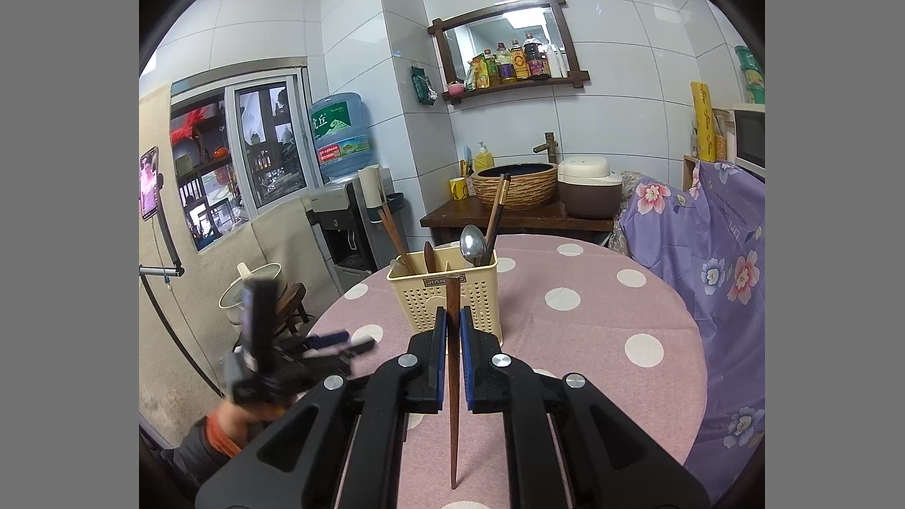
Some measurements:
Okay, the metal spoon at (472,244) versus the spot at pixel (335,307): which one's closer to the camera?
the metal spoon at (472,244)
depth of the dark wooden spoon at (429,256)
34.2 cm
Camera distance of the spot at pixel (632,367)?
24.2 cm
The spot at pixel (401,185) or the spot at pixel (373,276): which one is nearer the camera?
the spot at pixel (373,276)
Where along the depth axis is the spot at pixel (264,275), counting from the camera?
65.4 cm
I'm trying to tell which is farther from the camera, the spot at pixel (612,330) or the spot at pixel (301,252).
the spot at pixel (301,252)
